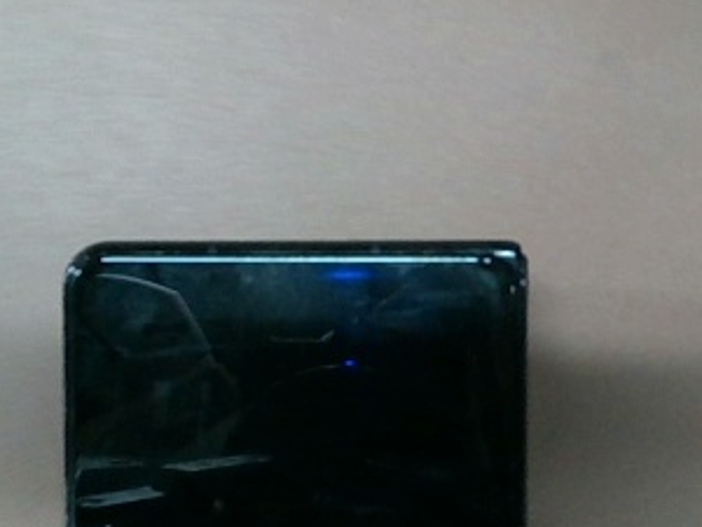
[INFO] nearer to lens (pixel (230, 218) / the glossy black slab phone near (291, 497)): glossy black slab phone near (291, 497)
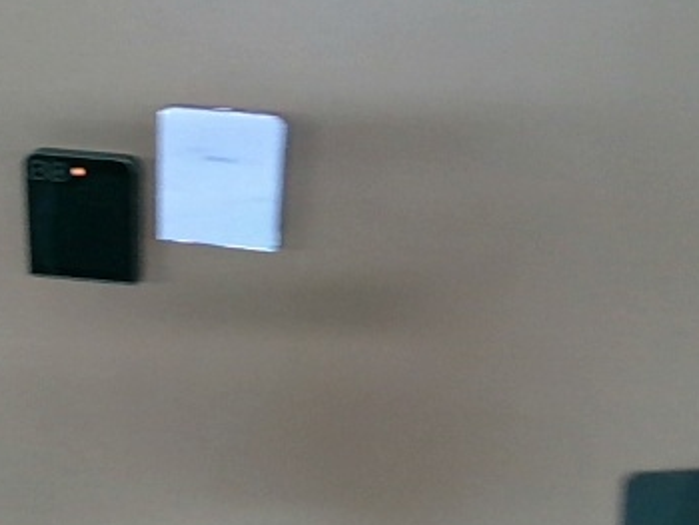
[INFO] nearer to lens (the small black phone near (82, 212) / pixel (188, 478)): small black phone near (82, 212)
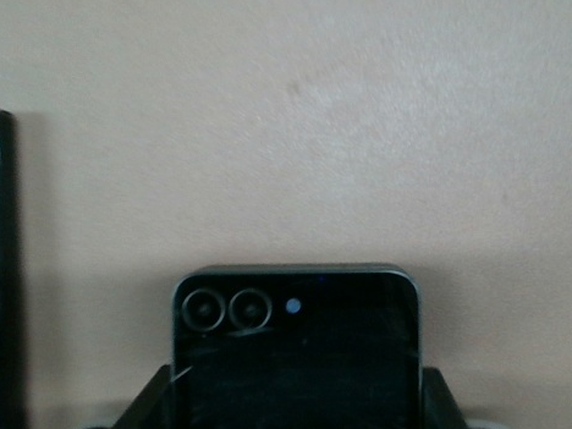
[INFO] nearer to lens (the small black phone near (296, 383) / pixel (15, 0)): small black phone near (296, 383)
